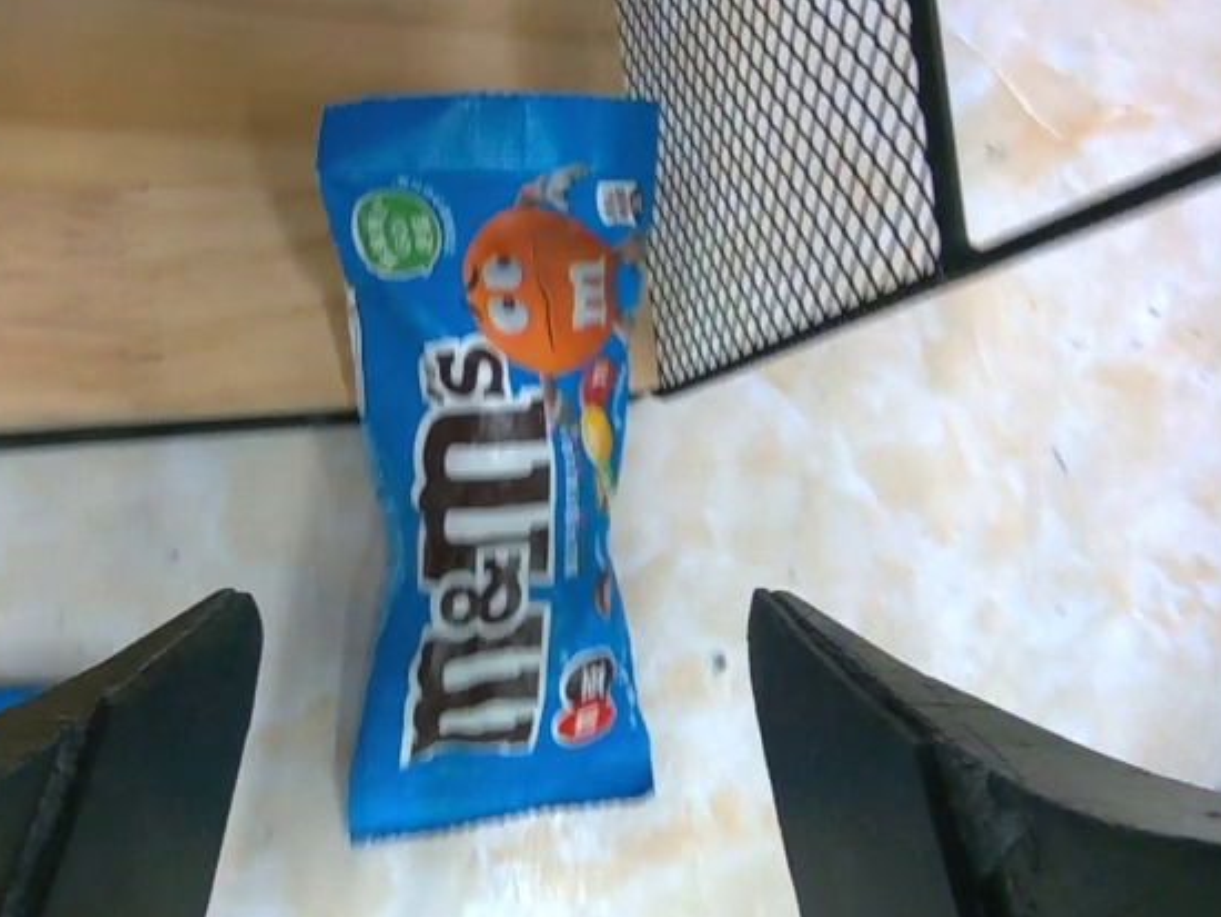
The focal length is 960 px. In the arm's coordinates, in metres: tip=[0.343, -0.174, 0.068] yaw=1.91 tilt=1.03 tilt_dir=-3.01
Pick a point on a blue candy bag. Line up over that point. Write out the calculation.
Blue candy bag: at (500, 451)
Where the gripper would land: (457, 620)
Offset right in the picture ≈ 0.006 m
Offset up in the picture ≈ 0.029 m
Picture right, in the arm's axes = (cos(yaw), sin(yaw)) = (cos(1.91), sin(1.91)) = (-0.333, 0.943)
Picture up, in the arm's axes = (-sin(yaw), cos(yaw)) = (-0.943, -0.333)
Move = offset right · picture right + offset up · picture up = 0.006 · (-0.333, 0.943) + 0.029 · (-0.943, -0.333) = (-0.029, -0.004) m
Target = tip + move = (0.343, -0.174) + (-0.029, -0.004) = (0.314, -0.178) m
Distance to move = √((-0.029)² + (-0.004)²) = 0.029 m
Already lined up (within 0.02 m)? 0.029 ≥ 0.02, so no
